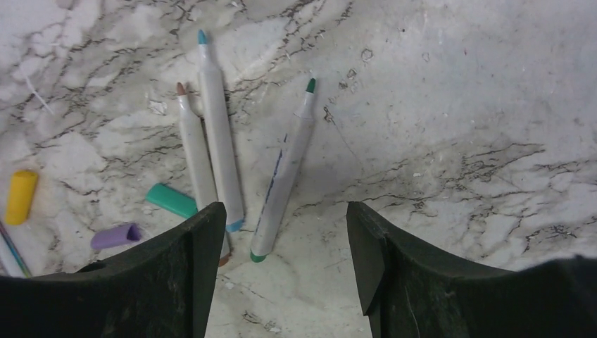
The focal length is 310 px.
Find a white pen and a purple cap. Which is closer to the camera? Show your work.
White pen: pixel (297, 137), depth: about 17.0 cm
Purple cap: pixel (121, 235), depth: about 19.6 cm
Depths: 17.0 < 19.6
Closer: white pen
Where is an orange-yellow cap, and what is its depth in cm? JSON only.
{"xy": [23, 179], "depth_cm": 19.6}
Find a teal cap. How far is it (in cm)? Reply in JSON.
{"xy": [170, 200], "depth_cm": 18.5}
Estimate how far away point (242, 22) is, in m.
0.156
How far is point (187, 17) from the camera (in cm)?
16.0
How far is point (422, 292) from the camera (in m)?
0.064
